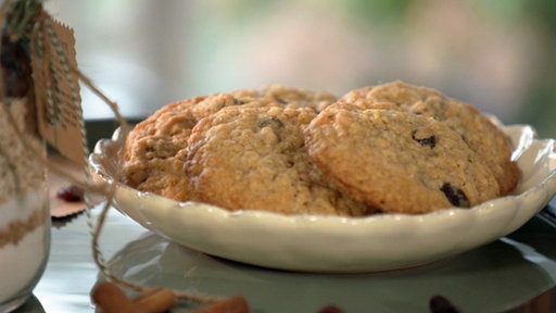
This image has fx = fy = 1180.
the gift tag at (x=58, y=88) → the stack of cookies at (x=320, y=153) length ... 0.100 m
est. length of the cookie at (x=175, y=130) ... 0.092 m
bigger in real life the cranberry cookie at (x=399, y=160) or the stack of cookies ... the stack of cookies
estimated depth of the stack of cookies ... 0.442 m
